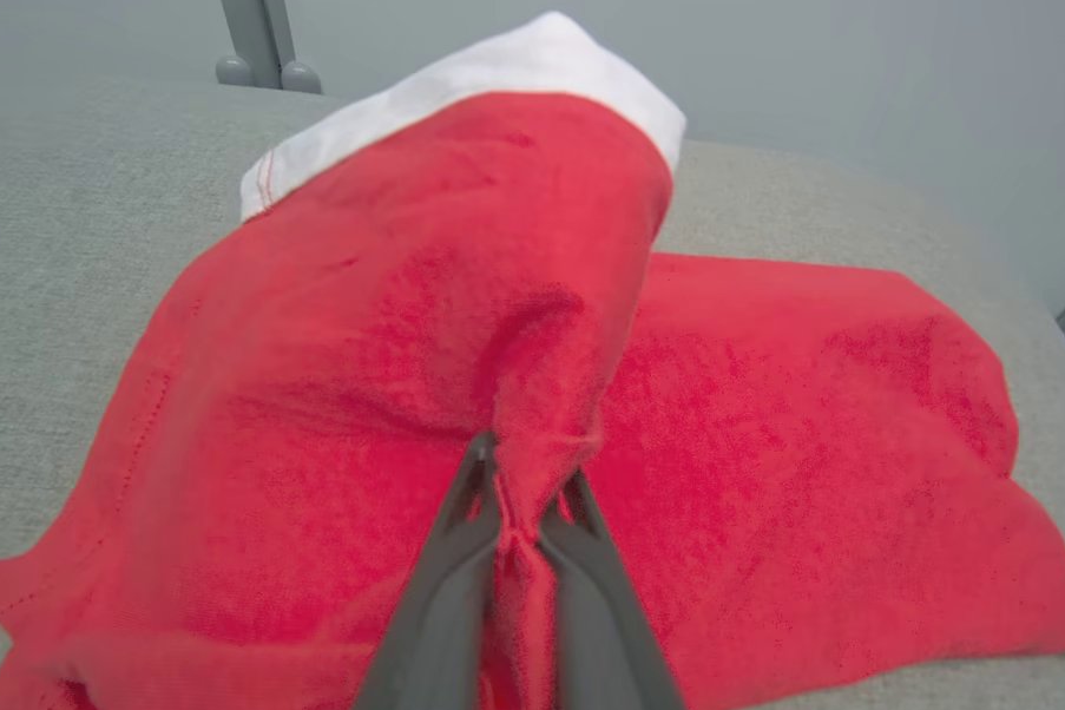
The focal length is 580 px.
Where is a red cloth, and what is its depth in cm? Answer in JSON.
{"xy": [400, 317], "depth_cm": 11.5}
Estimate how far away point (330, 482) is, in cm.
12.1
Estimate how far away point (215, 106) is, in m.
0.303
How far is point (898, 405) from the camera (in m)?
0.189
